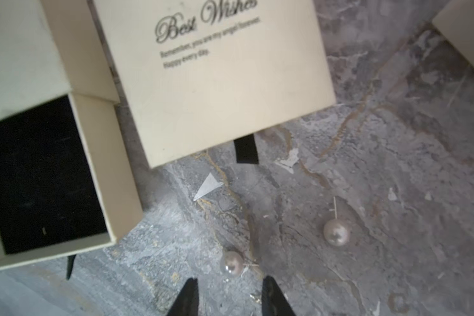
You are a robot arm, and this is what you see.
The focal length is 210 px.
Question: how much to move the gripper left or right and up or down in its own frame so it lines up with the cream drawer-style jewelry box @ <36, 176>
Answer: 4.0 inches left; 1.4 inches up.

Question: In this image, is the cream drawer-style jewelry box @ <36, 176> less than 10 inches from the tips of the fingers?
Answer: Yes.

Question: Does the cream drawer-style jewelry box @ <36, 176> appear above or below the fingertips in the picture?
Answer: Above.

